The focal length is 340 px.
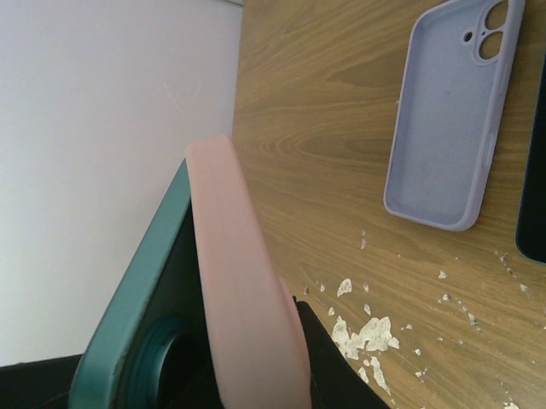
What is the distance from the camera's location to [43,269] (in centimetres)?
63.5

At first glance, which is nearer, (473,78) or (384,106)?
(473,78)

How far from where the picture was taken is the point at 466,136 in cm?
21.4

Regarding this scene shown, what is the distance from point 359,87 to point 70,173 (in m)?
0.56

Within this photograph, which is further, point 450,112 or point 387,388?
point 387,388

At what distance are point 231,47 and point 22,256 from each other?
585 millimetres

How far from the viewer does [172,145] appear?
0.70 m

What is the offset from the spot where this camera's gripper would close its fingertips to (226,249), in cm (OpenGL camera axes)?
(-0.9, 2.5, 3.4)

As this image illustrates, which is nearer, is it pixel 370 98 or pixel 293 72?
pixel 370 98

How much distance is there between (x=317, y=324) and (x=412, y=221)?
0.20m

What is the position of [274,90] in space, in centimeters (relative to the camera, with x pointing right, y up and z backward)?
(0.0, 17.4, -50.4)

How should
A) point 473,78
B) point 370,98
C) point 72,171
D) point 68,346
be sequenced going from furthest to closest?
1. point 68,346
2. point 72,171
3. point 370,98
4. point 473,78

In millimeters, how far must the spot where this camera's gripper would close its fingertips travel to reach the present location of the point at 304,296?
312

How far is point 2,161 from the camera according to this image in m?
0.58

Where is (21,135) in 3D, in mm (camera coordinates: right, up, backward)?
(-450, 126, -588)

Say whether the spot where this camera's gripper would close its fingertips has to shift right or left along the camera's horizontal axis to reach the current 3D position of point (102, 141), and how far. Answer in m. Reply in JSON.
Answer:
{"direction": "left", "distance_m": 0.333}

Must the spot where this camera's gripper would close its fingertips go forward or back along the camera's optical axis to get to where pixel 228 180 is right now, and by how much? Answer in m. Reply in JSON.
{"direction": "back", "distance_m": 0.021}

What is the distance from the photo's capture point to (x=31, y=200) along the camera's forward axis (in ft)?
2.00

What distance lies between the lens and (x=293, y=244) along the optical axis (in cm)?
42.9

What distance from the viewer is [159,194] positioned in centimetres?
70.1

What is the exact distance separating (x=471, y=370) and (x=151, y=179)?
2.075 feet

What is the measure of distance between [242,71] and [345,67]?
1.146 ft

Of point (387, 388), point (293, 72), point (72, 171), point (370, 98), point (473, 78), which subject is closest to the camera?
point (473, 78)

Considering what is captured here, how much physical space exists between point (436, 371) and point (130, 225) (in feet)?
2.02

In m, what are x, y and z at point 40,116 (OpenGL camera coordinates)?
(-0.422, 0.162, -0.596)

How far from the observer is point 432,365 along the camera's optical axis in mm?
234

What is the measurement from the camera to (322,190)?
37.2 cm
